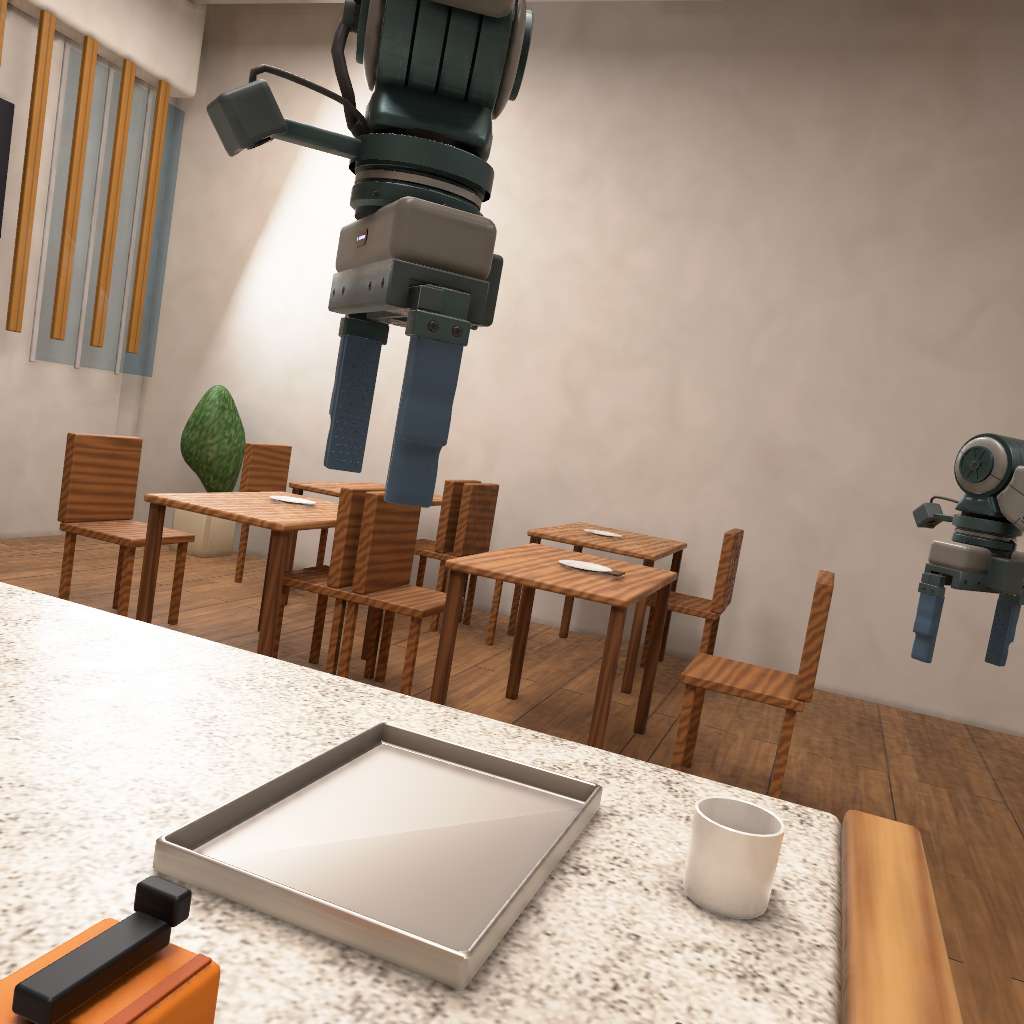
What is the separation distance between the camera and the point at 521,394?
19.879 ft

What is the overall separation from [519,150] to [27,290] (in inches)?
130.59

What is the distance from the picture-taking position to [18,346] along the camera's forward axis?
5.84 m

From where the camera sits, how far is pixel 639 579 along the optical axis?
142.59 inches

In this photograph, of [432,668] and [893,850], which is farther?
[432,668]

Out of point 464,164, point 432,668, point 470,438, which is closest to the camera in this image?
point 464,164

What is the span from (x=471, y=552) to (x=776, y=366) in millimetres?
2164

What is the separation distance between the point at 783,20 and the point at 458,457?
10.988ft

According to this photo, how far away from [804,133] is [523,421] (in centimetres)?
243.8

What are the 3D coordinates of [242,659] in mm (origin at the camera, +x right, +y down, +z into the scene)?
(-370, 202, 1242)

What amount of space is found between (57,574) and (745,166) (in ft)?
15.62

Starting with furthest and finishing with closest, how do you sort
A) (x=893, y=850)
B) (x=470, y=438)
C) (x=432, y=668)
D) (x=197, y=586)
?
(x=470, y=438) → (x=197, y=586) → (x=432, y=668) → (x=893, y=850)

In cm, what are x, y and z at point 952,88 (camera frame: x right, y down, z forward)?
(249.2, -239.6, 512.4)

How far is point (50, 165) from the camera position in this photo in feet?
19.07

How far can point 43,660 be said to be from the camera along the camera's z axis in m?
1.11

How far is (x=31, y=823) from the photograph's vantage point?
721 mm

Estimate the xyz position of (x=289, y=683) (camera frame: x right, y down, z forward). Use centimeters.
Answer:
(-28.8, 22.2, 117.2)

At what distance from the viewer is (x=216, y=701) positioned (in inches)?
41.84

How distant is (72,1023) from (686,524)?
5438 mm

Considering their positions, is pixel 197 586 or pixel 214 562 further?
pixel 214 562

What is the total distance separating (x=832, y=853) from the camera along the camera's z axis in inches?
36.08

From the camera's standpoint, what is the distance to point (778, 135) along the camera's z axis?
5.45m

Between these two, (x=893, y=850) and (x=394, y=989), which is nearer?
(x=394, y=989)
